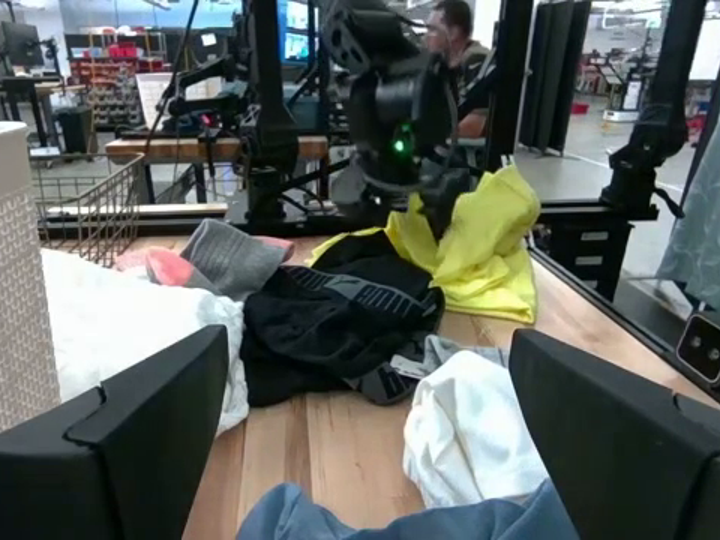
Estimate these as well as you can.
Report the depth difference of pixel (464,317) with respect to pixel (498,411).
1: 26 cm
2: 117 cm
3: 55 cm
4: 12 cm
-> 1: 26 cm
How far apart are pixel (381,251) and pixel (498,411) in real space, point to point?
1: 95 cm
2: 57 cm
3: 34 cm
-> 3: 34 cm
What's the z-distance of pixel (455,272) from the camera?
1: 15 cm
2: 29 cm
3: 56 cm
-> 3: 56 cm
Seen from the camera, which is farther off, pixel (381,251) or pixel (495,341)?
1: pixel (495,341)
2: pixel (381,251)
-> 2: pixel (381,251)
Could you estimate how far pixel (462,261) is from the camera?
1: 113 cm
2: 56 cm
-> 2: 56 cm
